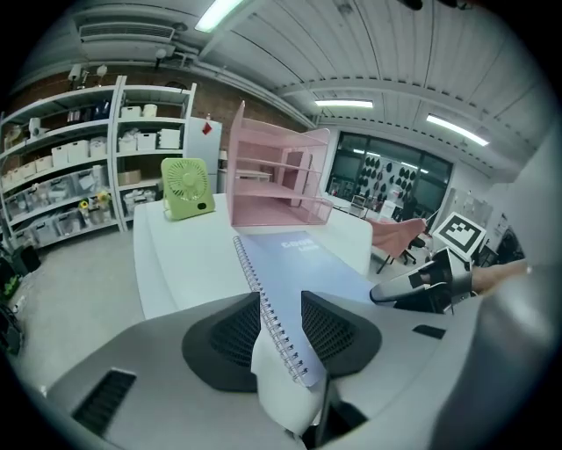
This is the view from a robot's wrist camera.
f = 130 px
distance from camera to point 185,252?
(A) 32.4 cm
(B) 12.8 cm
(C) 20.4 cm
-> C
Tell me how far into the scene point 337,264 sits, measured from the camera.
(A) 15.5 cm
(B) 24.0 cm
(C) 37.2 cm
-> B
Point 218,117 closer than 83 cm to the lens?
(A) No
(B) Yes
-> A
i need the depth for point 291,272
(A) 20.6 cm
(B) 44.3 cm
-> A
